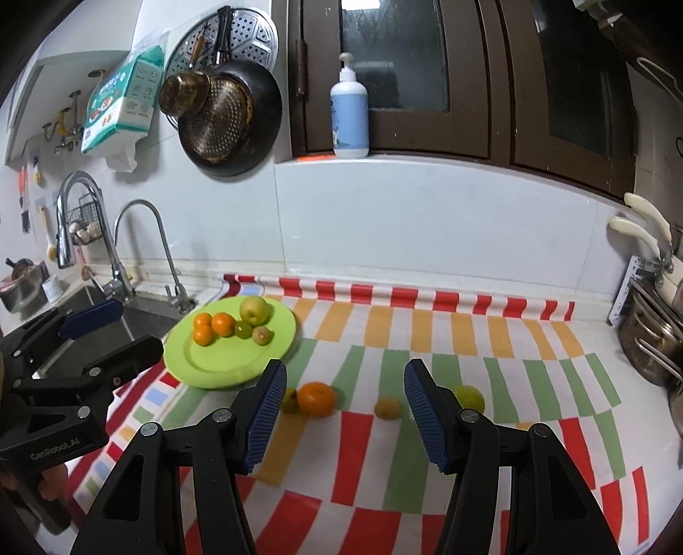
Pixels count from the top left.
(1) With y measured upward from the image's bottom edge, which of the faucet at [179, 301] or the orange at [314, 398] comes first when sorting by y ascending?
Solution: the orange
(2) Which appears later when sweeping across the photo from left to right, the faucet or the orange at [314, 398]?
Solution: the orange
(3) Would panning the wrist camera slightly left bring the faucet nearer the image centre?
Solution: yes
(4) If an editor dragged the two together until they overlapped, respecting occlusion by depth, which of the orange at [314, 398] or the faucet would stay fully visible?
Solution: the orange
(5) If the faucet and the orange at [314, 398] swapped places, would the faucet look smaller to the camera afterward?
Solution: no
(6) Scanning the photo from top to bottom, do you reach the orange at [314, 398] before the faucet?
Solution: no
